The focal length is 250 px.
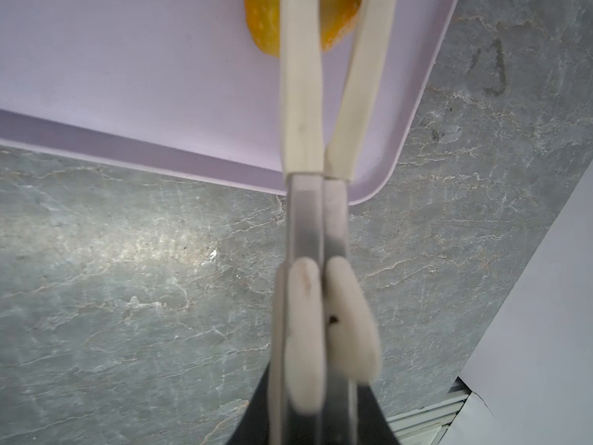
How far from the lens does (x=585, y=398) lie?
306 millimetres

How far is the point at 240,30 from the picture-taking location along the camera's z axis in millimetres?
127

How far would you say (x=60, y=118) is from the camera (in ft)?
0.398

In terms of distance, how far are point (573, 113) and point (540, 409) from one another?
374 mm

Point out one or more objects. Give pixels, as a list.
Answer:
- oval yellow roll (263, 24)

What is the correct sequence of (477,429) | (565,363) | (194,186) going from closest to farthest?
(194,186) → (565,363) → (477,429)

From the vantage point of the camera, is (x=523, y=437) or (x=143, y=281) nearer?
(x=143, y=281)

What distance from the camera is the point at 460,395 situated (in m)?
0.440

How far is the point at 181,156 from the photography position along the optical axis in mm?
142

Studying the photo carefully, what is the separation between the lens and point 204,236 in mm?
169

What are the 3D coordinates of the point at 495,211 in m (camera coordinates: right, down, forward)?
(0.215, -0.011, 0.262)

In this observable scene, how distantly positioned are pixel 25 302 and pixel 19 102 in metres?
0.102

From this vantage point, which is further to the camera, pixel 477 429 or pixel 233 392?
pixel 477 429

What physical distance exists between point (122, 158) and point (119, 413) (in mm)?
189

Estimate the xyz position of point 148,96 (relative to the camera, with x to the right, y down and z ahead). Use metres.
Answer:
(-0.072, -0.058, 0.127)

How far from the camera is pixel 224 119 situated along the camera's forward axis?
0.142 m

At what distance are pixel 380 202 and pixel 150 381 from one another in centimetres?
22.0

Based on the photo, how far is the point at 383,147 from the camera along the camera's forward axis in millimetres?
178
